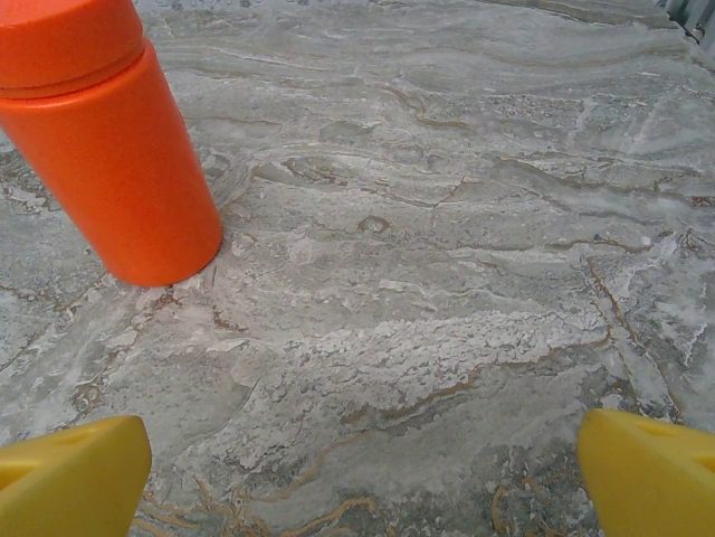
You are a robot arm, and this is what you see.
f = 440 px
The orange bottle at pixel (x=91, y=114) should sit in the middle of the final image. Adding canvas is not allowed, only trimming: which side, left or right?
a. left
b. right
b.
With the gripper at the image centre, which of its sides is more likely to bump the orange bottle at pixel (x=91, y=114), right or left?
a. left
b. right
a.
